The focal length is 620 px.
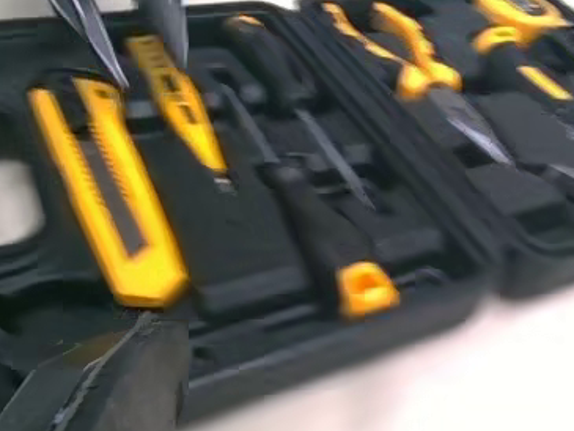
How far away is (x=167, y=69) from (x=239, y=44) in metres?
0.044

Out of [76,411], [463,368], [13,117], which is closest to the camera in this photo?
[76,411]

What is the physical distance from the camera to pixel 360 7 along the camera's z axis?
38.1cm

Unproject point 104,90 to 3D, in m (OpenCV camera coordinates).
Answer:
(-0.079, -0.054, 0.289)

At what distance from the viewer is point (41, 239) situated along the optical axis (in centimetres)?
22.3

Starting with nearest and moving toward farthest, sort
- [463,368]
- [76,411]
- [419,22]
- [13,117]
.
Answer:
1. [76,411]
2. [463,368]
3. [13,117]
4. [419,22]

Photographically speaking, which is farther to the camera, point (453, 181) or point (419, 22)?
point (419, 22)

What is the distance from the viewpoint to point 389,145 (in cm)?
27.6

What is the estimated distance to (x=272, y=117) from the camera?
306 millimetres

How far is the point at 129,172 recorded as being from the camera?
25.0 cm

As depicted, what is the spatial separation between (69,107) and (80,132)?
1.5cm

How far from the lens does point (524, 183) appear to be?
0.263m

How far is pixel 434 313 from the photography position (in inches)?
8.37

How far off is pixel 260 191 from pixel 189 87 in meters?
0.079

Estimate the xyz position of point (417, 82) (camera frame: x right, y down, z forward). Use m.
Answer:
(0.066, -0.067, 0.315)

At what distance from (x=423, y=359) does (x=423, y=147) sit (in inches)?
4.07

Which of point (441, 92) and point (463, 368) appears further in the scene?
point (441, 92)

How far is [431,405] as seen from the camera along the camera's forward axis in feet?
0.655

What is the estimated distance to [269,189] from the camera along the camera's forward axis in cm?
25.4

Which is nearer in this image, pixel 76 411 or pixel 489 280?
pixel 76 411

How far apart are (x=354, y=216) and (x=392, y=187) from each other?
2.7 cm

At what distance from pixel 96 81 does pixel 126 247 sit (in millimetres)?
104

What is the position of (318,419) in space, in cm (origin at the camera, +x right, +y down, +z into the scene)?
(1.0, 6.6, 19.6)
